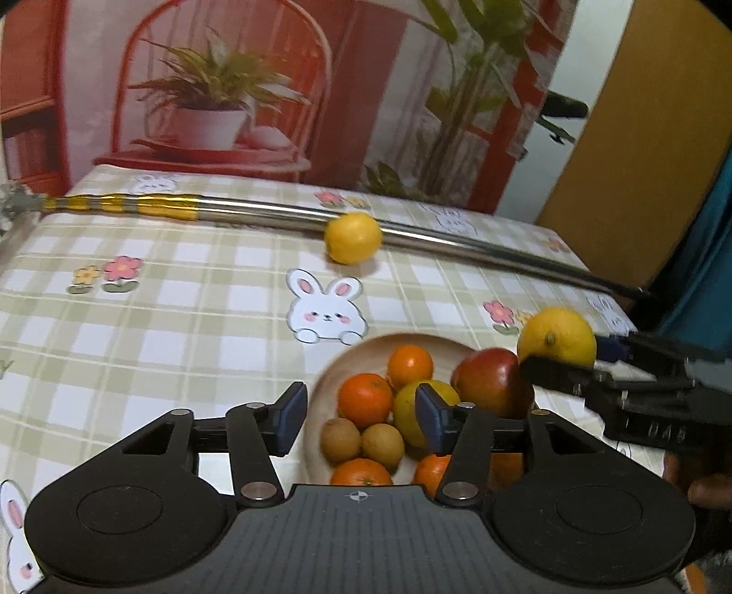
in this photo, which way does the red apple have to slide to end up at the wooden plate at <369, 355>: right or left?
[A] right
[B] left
B
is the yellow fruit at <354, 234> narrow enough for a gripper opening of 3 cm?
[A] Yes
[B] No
B
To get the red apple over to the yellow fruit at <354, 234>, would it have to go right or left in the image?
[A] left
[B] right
A
